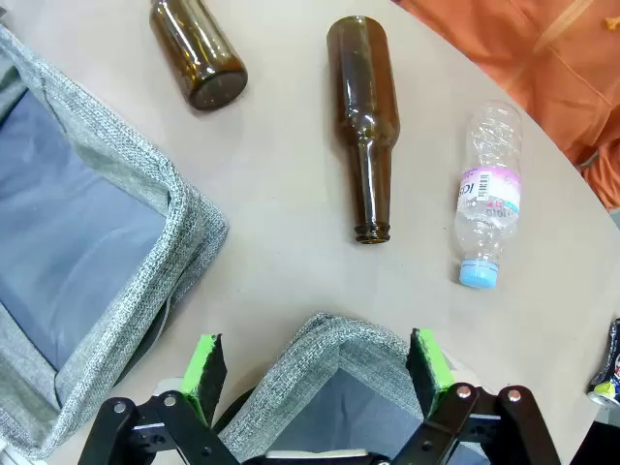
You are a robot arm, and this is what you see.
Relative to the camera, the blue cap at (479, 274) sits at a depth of 0.25 m.
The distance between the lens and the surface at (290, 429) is 0.24 m.
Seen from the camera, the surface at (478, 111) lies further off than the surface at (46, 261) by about 0.09 m.
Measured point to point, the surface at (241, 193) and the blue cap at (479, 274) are 0.20 m apart.
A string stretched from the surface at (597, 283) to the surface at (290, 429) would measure 0.38 m.
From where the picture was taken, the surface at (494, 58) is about 0.35 m away.
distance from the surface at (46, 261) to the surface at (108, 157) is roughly 0.13 m
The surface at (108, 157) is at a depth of 0.18 m.
